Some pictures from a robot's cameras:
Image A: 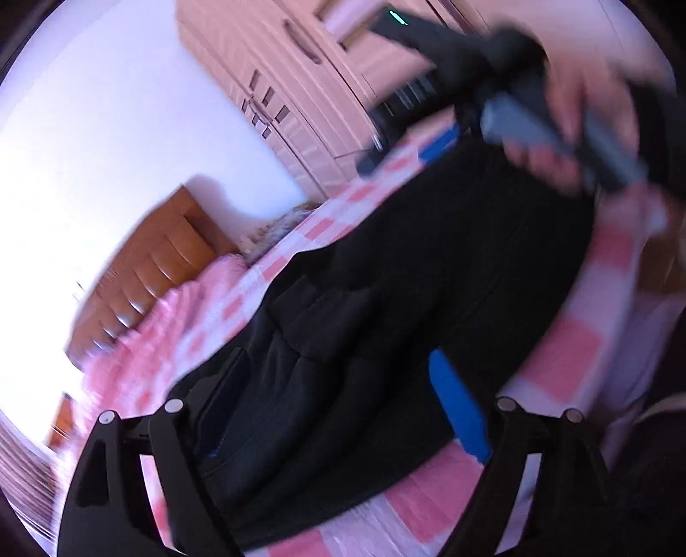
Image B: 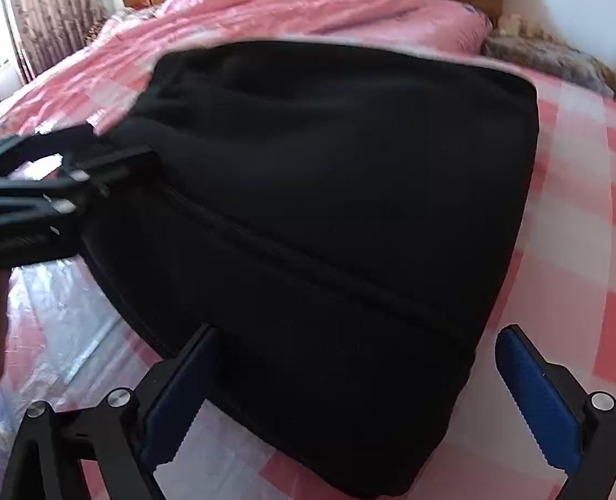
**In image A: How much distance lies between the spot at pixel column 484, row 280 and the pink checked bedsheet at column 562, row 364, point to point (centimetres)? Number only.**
8.2

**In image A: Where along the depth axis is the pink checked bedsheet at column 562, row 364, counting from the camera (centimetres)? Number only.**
10.9

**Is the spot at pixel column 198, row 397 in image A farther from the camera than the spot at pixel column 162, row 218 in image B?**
no

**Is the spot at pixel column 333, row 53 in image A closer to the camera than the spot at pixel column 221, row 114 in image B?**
no

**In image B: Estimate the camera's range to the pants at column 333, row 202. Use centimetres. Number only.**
12.9

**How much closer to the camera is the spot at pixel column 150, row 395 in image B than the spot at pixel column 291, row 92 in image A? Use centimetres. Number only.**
80.3

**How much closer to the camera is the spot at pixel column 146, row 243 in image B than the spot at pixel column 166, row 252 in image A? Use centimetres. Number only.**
122.9

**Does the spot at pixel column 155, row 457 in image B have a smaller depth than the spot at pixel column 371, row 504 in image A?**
yes

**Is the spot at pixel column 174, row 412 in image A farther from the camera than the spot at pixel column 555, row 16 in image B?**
no

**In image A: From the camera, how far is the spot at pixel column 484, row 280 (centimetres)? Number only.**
16.9

